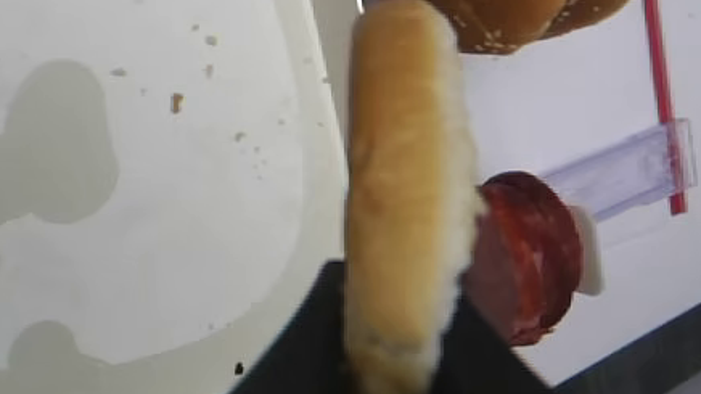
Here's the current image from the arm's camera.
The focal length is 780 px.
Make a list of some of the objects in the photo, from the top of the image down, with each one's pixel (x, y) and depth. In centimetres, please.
- clear plastic holder: [653, 164], 41.0 cm
- red salami slice: [524, 274], 28.1 cm

